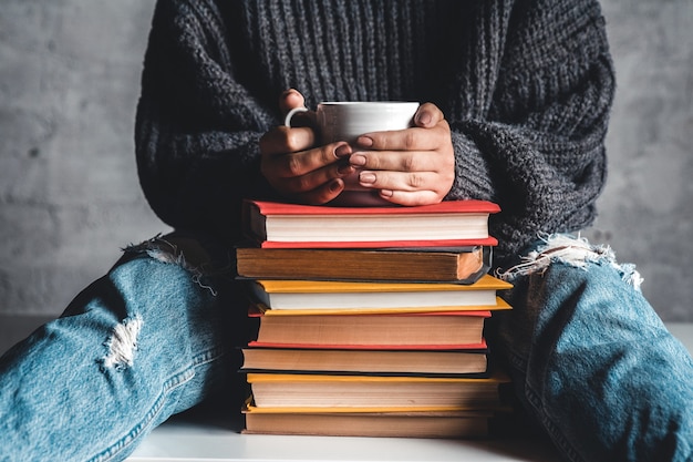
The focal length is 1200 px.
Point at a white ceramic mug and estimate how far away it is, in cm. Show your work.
Pixel: (354, 127)
Edge pixels: (344, 204), (364, 101)
Span in the image = sqrt((364 - 344)^2 + (204 - 101)^2) = 105 px
Real span ≈ 8.6 cm
Distance from the camera = focal length * real span / span in the image = 1200 * 8.6 / 105 = 98.3 cm
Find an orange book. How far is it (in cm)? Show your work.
Pixel: (373, 295)
Edge pixels: (251, 293), (510, 286)
Span in the image = sqrt((510 - 251)^2 + (293 - 286)^2) = 259 px
Real span ≈ 20.9 cm
Distance from the camera = focal length * real span / span in the image = 1200 * 20.9 / 259 = 96.8 cm
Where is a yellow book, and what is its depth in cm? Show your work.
Pixel: (375, 391)
Edge pixels: (251, 389), (504, 393)
Span in the image = sqrt((504 - 251)^2 + (393 - 389)^2) = 253 px
Real span ≈ 21.0 cm
Distance from the camera = focal length * real span / span in the image = 1200 * 21.0 / 253 = 99.6 cm
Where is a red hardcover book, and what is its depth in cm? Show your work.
Pixel: (369, 224)
Edge pixels: (245, 226), (486, 224)
Span in the image = sqrt((486 - 245)^2 + (226 - 224)^2) = 241 px
Real span ≈ 19.4 cm
Distance from the camera = focal length * real span / span in the image = 1200 * 19.4 / 241 = 96.6 cm
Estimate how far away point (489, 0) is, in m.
1.199
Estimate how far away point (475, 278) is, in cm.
96.9
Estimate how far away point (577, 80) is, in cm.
121.0
